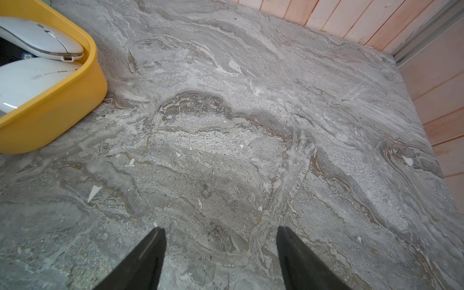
Question: For alignment with the mouse at (44, 40), would you move the gripper left or right?
Answer: That's left.

Question: In this picture, how far from the camera is the mouse at (44, 40)?
Answer: The mouse at (44, 40) sits about 0.187 meters away.

Question: wrist view, how much up or down to line the jaws with the mouse at (44, 40)?
Answer: The mouse at (44, 40) is 0.103 meters up.

